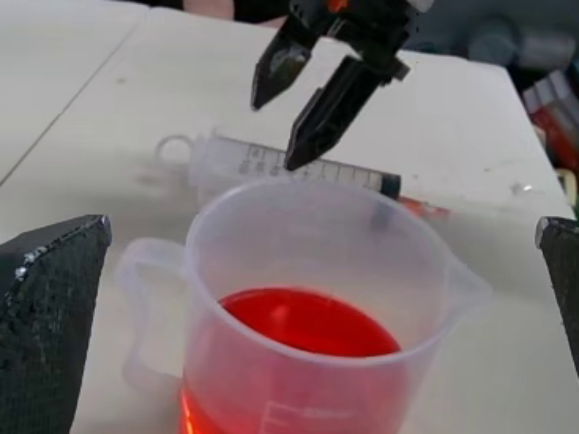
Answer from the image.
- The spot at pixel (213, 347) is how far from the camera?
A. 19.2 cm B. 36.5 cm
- A
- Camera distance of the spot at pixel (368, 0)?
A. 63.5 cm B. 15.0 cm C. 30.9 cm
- C
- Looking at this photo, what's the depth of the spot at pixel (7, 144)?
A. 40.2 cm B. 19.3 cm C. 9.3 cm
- A
